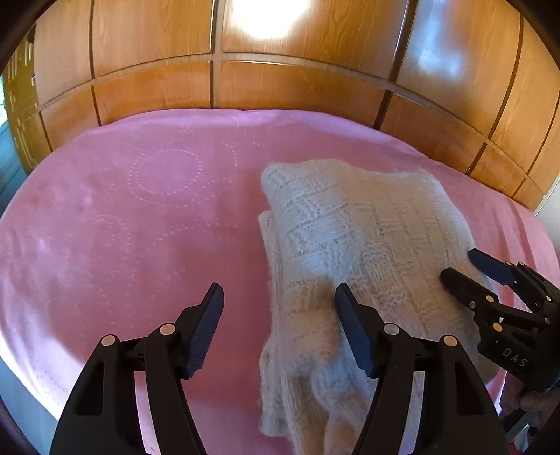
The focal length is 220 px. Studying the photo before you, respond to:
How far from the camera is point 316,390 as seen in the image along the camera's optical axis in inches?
3.27

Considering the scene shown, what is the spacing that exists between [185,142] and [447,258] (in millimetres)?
395

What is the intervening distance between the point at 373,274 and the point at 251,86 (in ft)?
1.428

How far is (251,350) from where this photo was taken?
0.156m

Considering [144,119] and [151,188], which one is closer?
[151,188]

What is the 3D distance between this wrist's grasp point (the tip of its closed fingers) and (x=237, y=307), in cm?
6.6

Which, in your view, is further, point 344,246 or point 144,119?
point 144,119

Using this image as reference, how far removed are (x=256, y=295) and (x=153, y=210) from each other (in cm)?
16.6

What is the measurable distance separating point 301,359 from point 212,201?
210 mm

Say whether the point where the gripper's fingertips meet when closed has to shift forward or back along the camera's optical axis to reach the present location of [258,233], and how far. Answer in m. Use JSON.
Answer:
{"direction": "forward", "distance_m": 0.096}

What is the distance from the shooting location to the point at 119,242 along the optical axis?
7.79 inches

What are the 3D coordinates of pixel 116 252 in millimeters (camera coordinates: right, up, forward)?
(-182, -19, 191)

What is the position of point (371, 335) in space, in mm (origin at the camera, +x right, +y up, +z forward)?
(34, -38, 70)

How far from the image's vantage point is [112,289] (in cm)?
16.5

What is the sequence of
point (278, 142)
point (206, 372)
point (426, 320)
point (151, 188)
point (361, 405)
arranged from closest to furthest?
point (361, 405) → point (426, 320) → point (206, 372) → point (151, 188) → point (278, 142)

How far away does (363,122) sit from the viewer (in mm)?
421

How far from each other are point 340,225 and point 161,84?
497mm

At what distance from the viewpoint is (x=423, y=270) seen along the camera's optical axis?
0.392ft

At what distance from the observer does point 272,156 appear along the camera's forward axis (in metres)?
0.314

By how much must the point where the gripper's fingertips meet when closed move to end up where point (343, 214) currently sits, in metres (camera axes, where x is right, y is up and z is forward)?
(0.042, 0.048, 0.007)

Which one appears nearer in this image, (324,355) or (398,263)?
(324,355)

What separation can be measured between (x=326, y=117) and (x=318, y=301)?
0.430 meters

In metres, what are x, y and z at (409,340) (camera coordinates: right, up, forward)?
(0.048, -0.039, 0.063)

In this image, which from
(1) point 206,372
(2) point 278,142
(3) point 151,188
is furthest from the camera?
(2) point 278,142

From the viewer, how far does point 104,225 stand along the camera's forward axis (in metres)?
0.207

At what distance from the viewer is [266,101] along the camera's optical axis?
0.400 meters

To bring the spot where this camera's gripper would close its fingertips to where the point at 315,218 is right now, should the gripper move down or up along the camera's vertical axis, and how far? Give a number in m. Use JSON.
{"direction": "up", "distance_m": 0.045}
